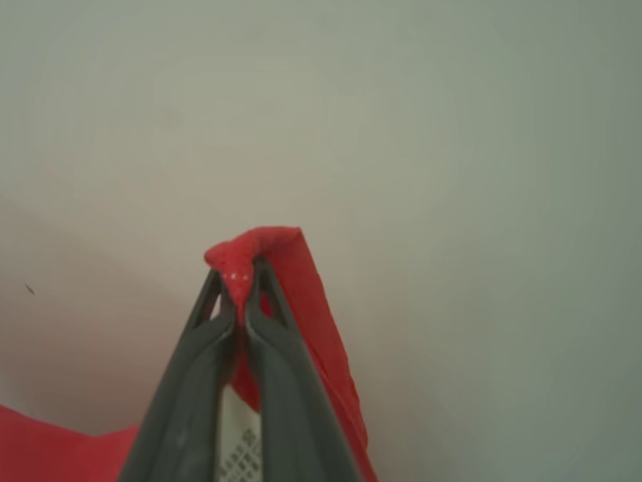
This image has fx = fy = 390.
<question>Estimate the distance from the camera to the point at (117, 252). Report lengths in centimetres. Format: JSON</question>
<answer>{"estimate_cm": 20.1}</answer>
<question>For this image, determine the depth of the point at (501, 216). Report lengths in centimetres. Format: JSON</question>
<answer>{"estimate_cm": 25.3}</answer>
<question>Find the real distance, not the image one, between the point at (501, 216) and the point at (602, 103). Report lengths in centimetres. Format: JSON</question>
<answer>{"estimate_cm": 8.2}</answer>
<question>dist the point at (334, 53) to the point at (117, 252)? Report lengths in centimetres. Format: JSON</question>
<answer>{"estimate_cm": 17.1}</answer>
